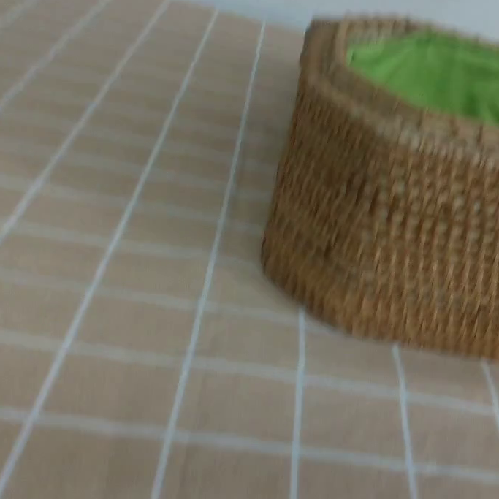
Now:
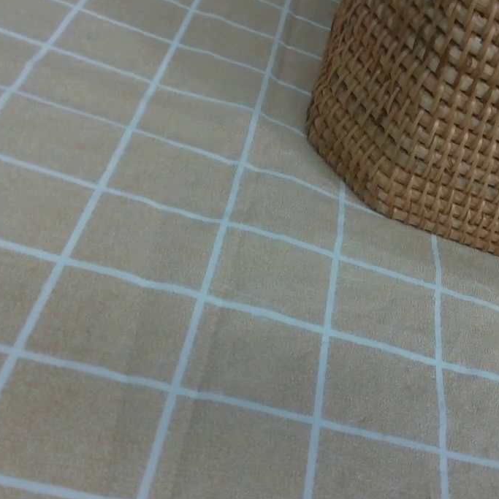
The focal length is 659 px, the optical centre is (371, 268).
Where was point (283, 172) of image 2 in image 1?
[243, 310]
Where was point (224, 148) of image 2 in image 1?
[183, 294]
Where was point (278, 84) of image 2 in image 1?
[232, 228]
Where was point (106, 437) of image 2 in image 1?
out of view
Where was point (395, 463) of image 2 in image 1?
out of view
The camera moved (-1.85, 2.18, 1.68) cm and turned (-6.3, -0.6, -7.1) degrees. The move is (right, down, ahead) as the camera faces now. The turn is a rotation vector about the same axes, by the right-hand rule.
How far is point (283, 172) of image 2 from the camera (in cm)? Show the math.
In image 1: (243, 310)
Lens distortion: small
With the camera's turn undone = (243, 310) rotated by (6.3, 0.6, 7.1) degrees = (250, 222)
Shift in y = 222 - 172 = 50 px
Pixels from centre = 222 - 268 = -46 px
Depth = (focal length * move down - pixels from centre * move ahead) / shift = (659 * 2.18 - (-46) * 1.68) / 50 = (1436.62 - (-77.28)) / 50 = 1513.9 / 50 = 30.3 cm
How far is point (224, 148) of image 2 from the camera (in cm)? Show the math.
In image 1: (183, 294)
Lens distortion: small
With the camera's turn undone = (183, 294) rotated by (6.3, 0.6, 7.1) degrees = (192, 199)
Shift in y = 199 - 148 = 51 px
Pixels from centre = 199 - 268 = -69 px
Depth = (focal length * move down - pixels from centre * move ahead) / shift = (659 * 2.18 - (-69) * 1.68) / 51 = (1436.62 - (-115.92)) / 51 = 1552.54 / 51 = 30.4 cm
